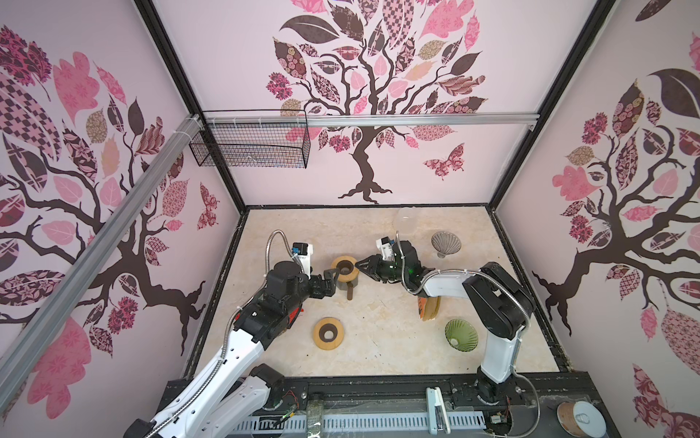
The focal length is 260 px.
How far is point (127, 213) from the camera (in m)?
0.61
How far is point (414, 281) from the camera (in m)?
0.74
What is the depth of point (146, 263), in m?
0.70
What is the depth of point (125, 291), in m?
0.64
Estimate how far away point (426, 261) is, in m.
1.05
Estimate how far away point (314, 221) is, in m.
1.18
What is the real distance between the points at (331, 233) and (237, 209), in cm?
46.3
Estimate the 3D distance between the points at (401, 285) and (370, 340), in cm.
22.9
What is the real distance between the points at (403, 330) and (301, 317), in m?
0.34
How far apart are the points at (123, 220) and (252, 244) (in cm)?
51.8
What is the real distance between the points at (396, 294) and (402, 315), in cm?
7.9
